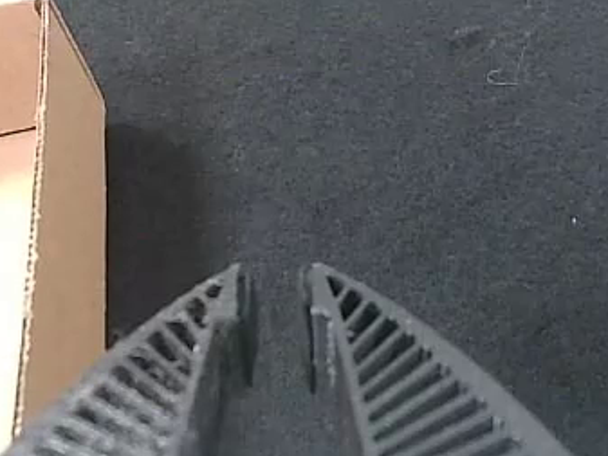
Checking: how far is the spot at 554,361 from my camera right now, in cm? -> About 20.8 cm from the camera.
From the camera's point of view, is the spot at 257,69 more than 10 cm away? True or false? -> True
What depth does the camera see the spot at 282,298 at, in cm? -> Maybe 23.5 cm.
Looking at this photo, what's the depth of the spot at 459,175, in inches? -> I'd estimate 9.6 in.
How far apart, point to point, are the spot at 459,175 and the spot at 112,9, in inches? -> Approximately 6.1 in.
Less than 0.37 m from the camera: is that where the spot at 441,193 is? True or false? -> True
